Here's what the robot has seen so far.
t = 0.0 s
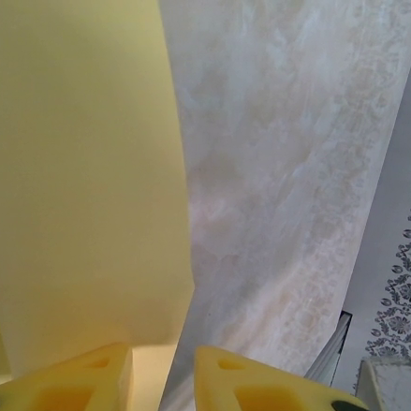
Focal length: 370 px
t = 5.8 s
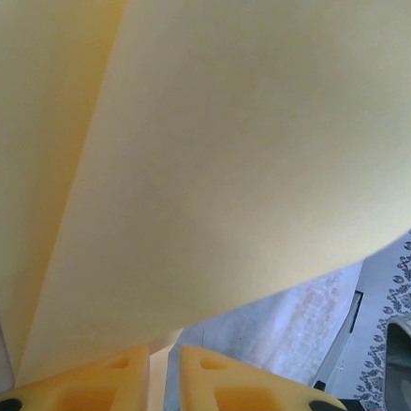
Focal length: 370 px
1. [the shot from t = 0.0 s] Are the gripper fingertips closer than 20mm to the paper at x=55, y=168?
no
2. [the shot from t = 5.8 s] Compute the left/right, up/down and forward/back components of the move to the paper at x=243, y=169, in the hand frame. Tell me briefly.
15mm to the right, 50mm up and 1mm forward from the fingertips.
